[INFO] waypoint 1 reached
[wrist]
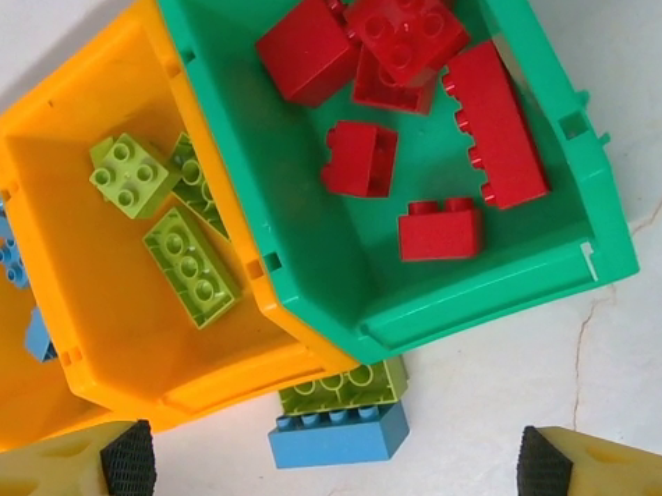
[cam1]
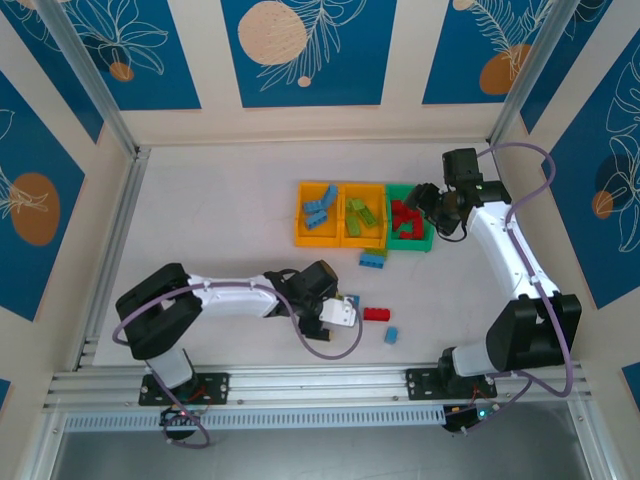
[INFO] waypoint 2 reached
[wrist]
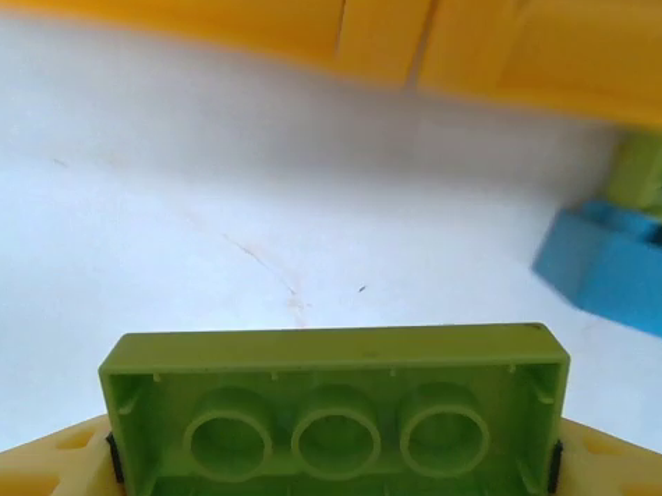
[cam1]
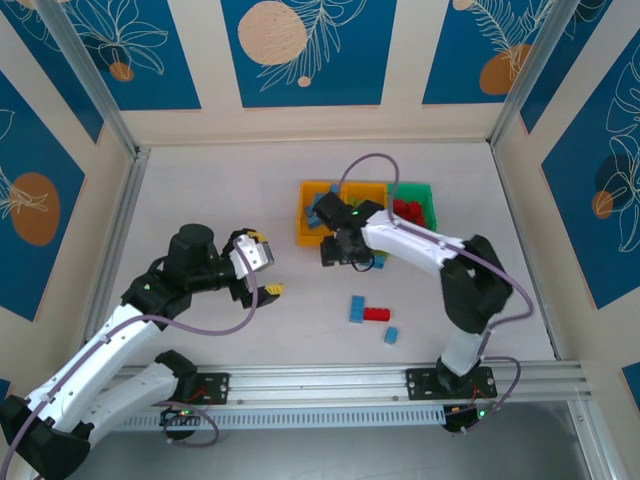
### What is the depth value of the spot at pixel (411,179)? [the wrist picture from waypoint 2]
~151 millimeters

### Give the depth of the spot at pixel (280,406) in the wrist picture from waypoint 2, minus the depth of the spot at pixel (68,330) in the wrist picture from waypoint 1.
-178 millimeters

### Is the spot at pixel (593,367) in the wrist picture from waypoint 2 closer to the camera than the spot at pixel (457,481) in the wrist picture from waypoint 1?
Yep

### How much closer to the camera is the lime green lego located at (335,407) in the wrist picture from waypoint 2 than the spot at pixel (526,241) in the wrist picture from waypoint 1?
156 millimeters

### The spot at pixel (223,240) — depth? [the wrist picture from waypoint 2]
~158 millimeters

